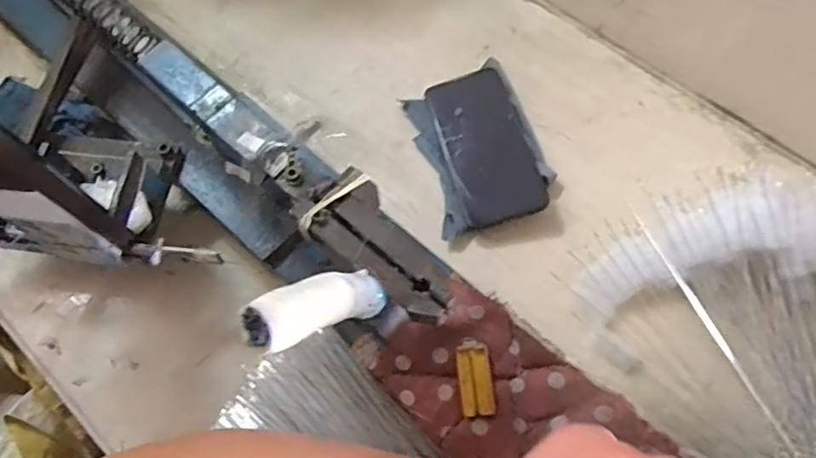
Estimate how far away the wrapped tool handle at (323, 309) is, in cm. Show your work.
Edge pixels: (245, 332), (380, 282)
Actual size ≈ 7.2 cm
Apparent size = √((380 - 245)² + (332 - 282)²) = 144 px
Focal length ≈ 580 px
Depth = focal length · actual size / apparent size = 580 · 7.2 / 144 = 29.0 cm
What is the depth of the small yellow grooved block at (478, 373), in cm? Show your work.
Edge pixels: (469, 338), (480, 416)
Actual size ≈ 5.7 cm
Apparent size = √((480 - 469)² + (416 - 338)²) = 79 px
Depth = focal length · actual size / apparent size = 580 · 5.7 / 79 = 41.8 cm
